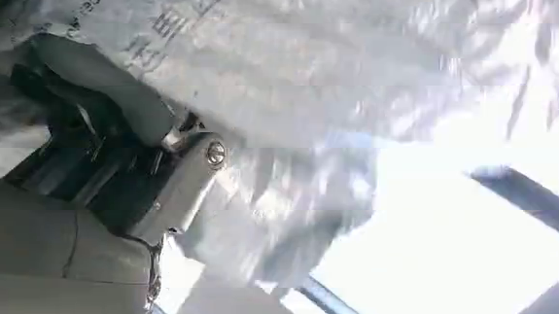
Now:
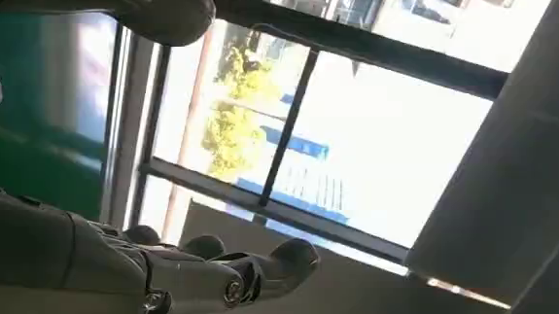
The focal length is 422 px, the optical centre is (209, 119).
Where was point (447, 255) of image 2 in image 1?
out of view
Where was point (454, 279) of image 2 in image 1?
out of view
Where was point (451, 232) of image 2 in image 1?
out of view
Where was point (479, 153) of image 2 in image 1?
out of view
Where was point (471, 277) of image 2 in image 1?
out of view
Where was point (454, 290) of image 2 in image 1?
out of view
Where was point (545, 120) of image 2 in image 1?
out of view
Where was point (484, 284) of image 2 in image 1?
out of view
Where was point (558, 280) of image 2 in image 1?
out of view
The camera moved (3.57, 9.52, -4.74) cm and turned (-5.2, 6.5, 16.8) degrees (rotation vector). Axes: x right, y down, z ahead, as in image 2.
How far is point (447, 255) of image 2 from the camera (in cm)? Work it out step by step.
In image 1: out of view, so can't triangulate
Estimated depth ≈ 173.6 cm
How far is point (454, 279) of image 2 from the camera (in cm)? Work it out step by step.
In image 1: out of view, so can't triangulate
Estimated depth ≈ 174.7 cm
